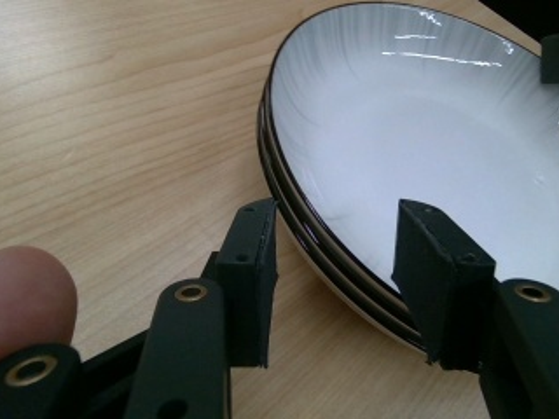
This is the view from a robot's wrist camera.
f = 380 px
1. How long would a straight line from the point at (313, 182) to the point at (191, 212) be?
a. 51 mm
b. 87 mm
a
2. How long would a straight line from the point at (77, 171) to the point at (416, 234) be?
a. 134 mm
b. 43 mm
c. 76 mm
a
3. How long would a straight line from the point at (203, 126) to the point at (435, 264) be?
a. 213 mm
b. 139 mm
b
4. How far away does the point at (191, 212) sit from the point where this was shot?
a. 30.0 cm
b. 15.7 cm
b
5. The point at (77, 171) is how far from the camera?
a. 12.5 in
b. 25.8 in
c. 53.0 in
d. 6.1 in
d
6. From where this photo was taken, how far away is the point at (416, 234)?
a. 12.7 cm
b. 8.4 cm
b
